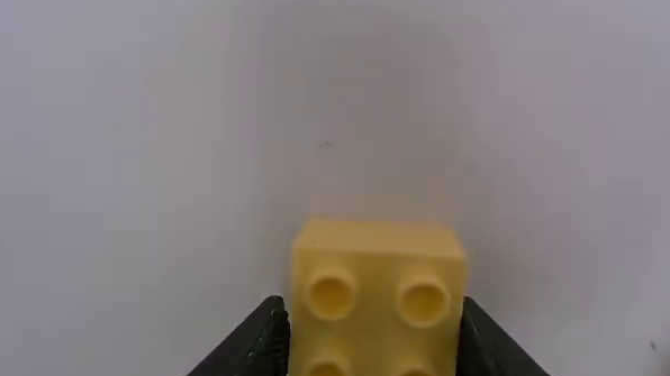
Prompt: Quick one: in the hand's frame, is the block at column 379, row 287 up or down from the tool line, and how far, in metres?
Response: Up: 0.017 metres

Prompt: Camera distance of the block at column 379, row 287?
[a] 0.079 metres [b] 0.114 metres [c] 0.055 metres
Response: a

